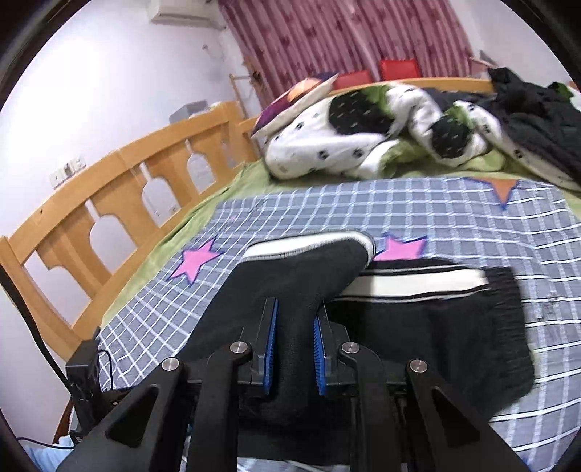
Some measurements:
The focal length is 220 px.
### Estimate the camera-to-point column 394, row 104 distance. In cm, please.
The camera is 44.3 cm from point column 394, row 104.

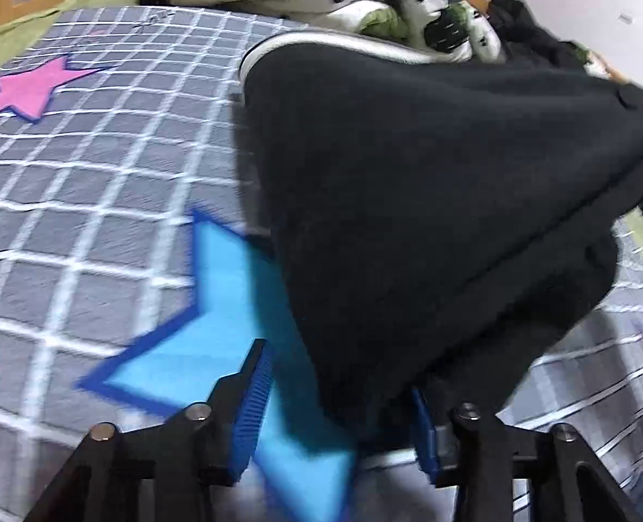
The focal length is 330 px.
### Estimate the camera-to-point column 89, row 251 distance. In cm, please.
The camera is 13.2 cm from point column 89, row 251.

